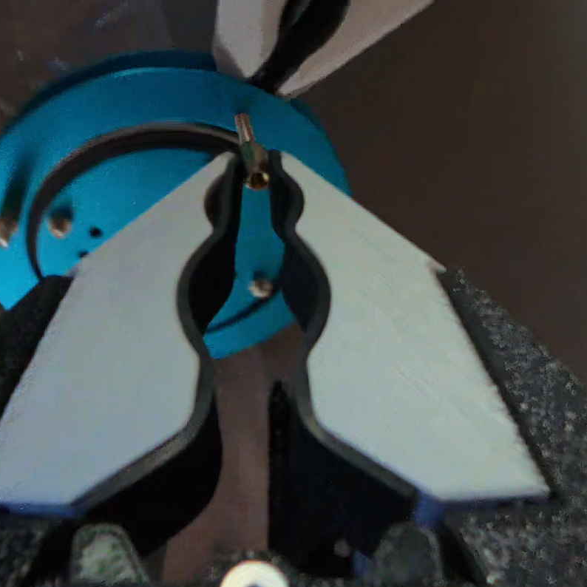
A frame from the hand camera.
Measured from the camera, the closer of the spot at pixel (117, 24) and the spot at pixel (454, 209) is the spot at pixel (117, 24).
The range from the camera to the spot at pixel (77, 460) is 6.9 cm.
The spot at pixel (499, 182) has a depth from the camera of 27.0 cm.
